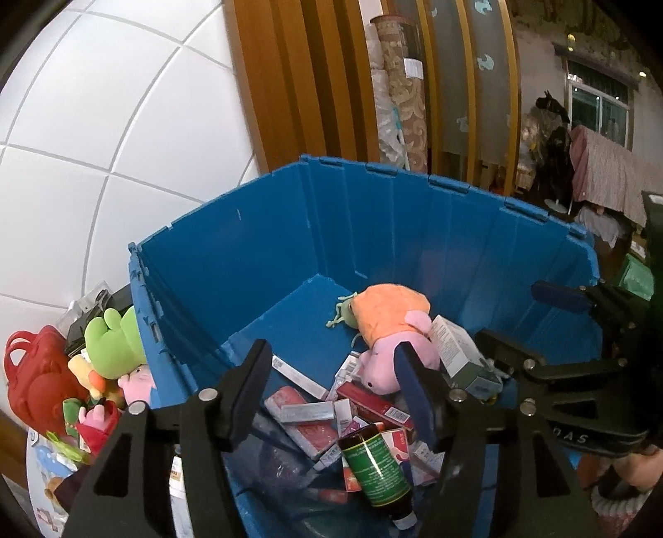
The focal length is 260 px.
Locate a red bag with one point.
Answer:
(32, 380)

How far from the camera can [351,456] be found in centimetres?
23.0

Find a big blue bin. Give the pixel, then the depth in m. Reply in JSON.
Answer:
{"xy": [257, 248], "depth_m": 0.515}

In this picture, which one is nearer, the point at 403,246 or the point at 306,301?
the point at 403,246

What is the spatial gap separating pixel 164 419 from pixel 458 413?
0.100m

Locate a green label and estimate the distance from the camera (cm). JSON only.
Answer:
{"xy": [377, 467], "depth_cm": 21.7}

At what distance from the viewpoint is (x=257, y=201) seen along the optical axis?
0.477m

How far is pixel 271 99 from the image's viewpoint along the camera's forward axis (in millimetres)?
575

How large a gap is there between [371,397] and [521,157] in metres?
3.557

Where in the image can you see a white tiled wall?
(103, 123)

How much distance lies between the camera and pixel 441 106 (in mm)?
975

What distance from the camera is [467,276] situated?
0.352 meters

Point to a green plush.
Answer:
(113,339)

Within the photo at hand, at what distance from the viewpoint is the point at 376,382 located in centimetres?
30.6

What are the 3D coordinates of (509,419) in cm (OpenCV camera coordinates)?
(6.2, 4.8, 6.2)

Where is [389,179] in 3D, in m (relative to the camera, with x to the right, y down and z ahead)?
(0.094, -0.159, 0.374)

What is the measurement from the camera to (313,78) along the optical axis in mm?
580

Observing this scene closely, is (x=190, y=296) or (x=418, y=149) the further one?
(x=418, y=149)

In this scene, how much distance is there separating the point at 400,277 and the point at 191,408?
43.8cm

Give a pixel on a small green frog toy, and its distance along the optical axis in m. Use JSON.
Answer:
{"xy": [343, 312], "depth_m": 0.501}

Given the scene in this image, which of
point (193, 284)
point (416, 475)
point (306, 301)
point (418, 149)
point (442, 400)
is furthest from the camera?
point (418, 149)

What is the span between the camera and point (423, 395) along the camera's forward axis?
3.27 inches

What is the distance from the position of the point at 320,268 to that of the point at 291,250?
10.3 cm
